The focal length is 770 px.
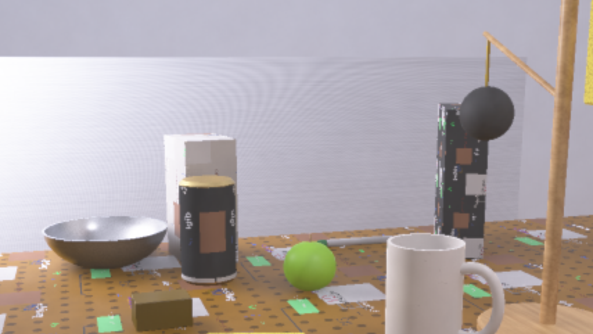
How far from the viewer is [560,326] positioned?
71.2 cm

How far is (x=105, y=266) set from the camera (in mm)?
956

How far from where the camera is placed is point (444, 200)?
101.4 centimetres

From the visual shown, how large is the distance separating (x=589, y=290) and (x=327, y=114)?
0.683 metres

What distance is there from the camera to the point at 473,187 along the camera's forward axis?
1008mm

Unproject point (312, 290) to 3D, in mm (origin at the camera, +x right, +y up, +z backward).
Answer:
(18, -139, -865)

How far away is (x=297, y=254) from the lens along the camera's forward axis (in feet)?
2.813

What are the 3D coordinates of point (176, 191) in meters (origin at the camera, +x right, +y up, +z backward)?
(-0.155, -0.033, -1.001)

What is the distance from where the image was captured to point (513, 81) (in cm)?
155.6

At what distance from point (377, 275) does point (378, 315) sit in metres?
0.156

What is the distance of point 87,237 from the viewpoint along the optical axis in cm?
105.4

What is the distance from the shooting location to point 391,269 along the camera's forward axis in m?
0.652

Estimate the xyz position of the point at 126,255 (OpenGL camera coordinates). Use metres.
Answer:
(-0.209, -0.110, -0.946)

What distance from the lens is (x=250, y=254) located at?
104.9cm
